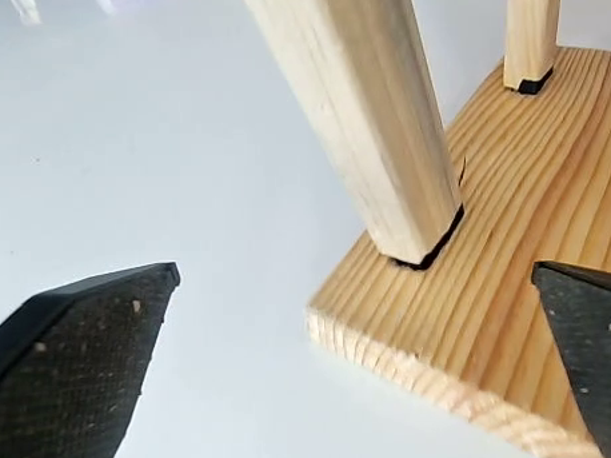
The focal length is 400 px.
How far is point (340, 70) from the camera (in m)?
0.095
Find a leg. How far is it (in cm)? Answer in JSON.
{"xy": [336, 22], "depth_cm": 8.8}
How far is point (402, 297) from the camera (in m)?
0.142
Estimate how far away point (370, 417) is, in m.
0.138
